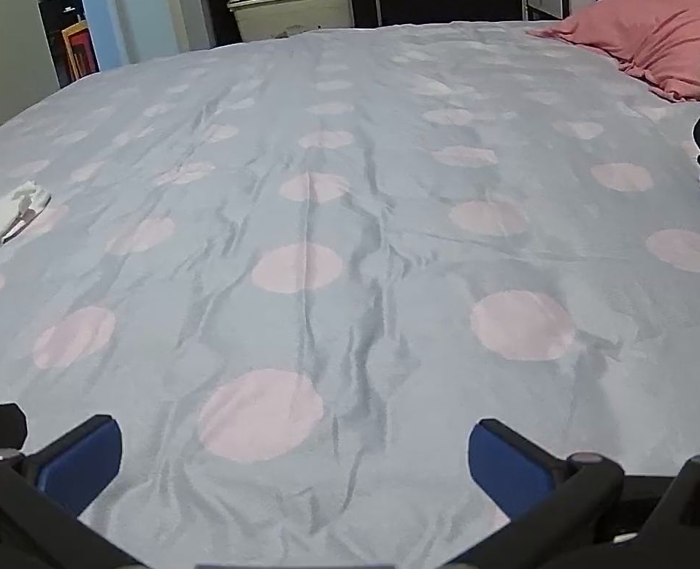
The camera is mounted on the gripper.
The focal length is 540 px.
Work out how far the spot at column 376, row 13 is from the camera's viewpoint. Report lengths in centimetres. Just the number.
227.9
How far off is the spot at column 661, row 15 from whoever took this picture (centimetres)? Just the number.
86.5
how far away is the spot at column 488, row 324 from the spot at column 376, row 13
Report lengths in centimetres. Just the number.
230.5
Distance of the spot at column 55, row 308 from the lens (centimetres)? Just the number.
40.5
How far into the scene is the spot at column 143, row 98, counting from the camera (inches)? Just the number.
40.8
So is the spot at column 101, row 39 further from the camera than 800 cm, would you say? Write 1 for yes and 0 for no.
0
